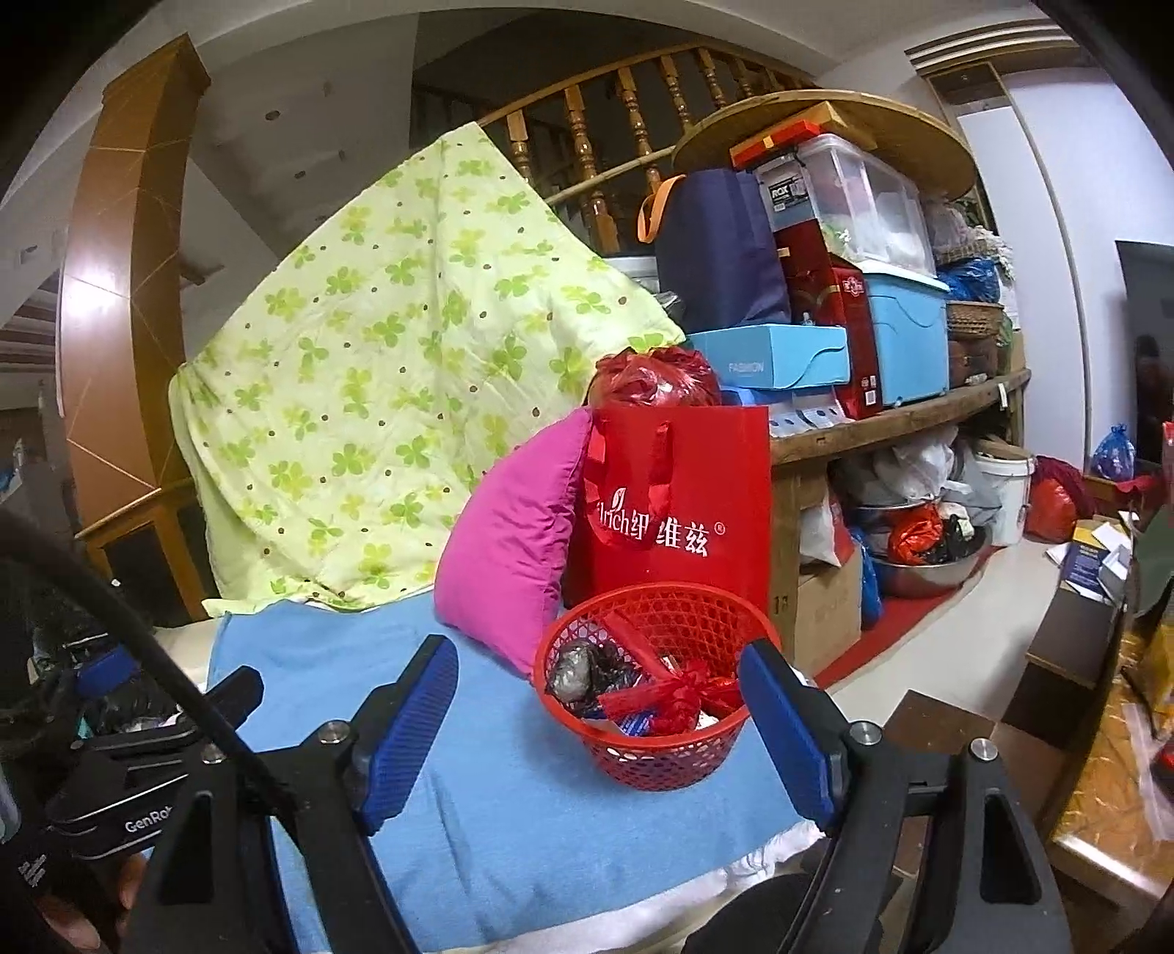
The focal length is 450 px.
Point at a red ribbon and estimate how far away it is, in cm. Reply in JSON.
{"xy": [679, 697], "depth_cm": 38.0}
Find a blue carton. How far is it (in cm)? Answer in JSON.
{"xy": [748, 356], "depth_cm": 69.9}
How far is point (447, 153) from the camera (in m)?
1.043
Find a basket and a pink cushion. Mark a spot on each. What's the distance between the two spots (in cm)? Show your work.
Basket: at (687, 621), depth: about 52.1 cm
Pink cushion: at (503, 561), depth: about 62.8 cm
Gap in the image plane: about 24.6 cm
Depth gap = 62.8 - 52.1 = 10.7 cm
Straight-line distance = sqrt(gap in the image plane^2 + depth gap^2) = sqrt(24.6^2 + 10.7^2) = 26.8 cm
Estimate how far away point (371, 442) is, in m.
1.158
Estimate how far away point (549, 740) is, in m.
0.488
